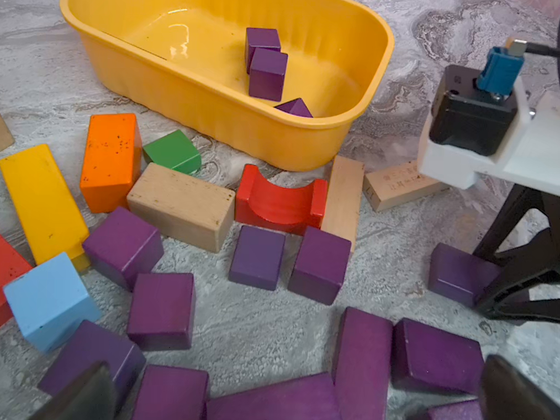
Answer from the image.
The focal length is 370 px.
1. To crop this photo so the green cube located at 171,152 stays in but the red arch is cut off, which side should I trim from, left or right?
right
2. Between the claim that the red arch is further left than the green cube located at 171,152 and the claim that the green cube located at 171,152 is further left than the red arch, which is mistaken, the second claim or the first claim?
the first claim
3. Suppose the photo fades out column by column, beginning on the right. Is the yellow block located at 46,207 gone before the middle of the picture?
no
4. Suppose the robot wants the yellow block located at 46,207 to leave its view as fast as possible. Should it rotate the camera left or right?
right
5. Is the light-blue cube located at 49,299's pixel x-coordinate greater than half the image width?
no
